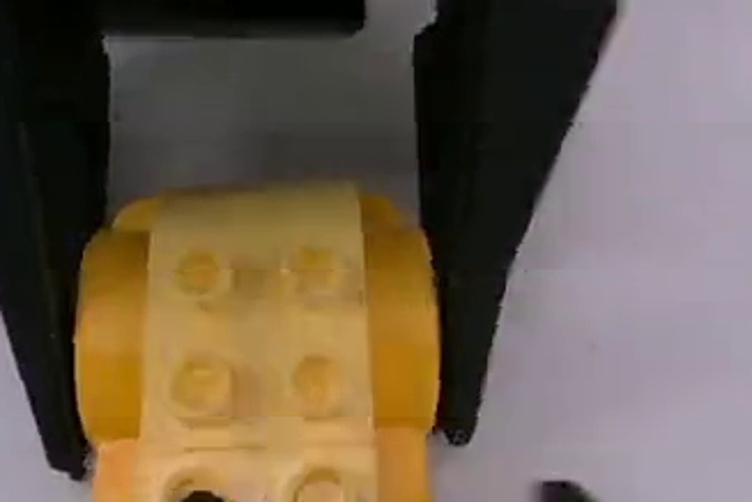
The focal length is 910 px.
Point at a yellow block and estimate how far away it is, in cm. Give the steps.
Pixel: (256, 328)
Endpoints: (95, 466), (426, 466)
Size in pixels = 426 - 95 = 331 px
Real size ≈ 4.7 cm
Depth = focal length · real size / size in pixels = 910 · 4.7 / 331 = 12.9 cm
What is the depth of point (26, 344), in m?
0.134
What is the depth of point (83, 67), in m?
0.145
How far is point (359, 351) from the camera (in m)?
0.127
